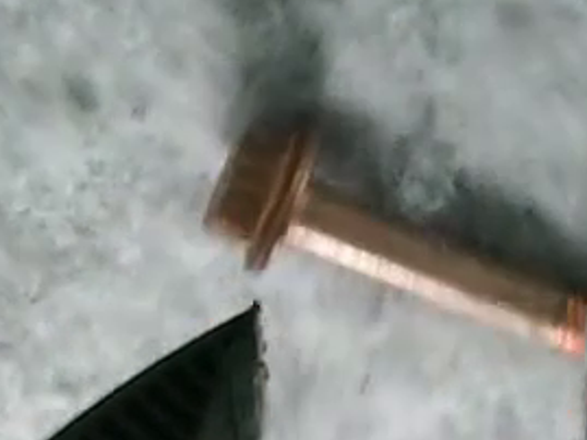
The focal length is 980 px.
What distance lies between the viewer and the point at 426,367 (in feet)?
0.498

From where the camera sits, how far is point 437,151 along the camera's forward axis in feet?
0.423

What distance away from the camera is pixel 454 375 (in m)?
0.152

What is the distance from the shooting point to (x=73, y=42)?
0.431 feet

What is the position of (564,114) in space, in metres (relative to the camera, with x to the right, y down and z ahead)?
(0.033, -0.013, 0.122)

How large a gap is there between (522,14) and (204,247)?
5.9 cm

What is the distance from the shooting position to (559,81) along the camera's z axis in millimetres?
119

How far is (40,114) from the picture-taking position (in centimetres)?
14.0

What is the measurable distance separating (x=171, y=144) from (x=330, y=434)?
0.195ft

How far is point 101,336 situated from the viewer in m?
0.164

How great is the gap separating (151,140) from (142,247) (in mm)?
20

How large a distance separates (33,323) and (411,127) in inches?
3.01

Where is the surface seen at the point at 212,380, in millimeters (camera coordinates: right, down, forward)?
(-10, 19, 118)

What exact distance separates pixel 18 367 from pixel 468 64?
0.098 m

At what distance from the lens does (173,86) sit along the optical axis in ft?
0.433

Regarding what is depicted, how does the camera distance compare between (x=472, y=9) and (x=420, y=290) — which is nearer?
(x=472, y=9)

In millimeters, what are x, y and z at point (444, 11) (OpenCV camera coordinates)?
(18, -25, 117)

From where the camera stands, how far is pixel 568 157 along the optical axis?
0.411ft

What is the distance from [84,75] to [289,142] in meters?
0.030
